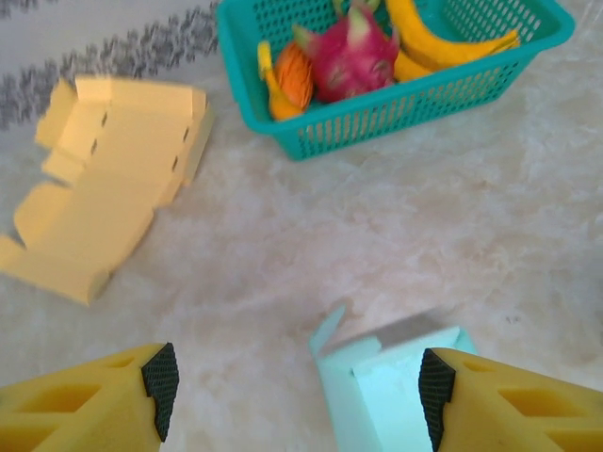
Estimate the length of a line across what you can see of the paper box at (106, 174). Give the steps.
Actual size ≈ 30.4 cm
Edges: (63, 294), (141, 80)
Size in pixels = sqrt((141 - 63)^2 + (294 - 80)^2) = 228 px
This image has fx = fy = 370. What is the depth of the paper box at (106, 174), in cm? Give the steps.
Depth = focal length * actual size / size in pixels = 370 * 30.4 / 228 = 49.3 cm
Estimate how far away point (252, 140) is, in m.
0.506
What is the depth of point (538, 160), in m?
0.419
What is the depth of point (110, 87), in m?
0.537
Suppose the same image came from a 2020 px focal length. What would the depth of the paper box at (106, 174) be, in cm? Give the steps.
Depth = focal length * actual size / size in pixels = 2020 * 30.4 / 228 = 269.3 cm
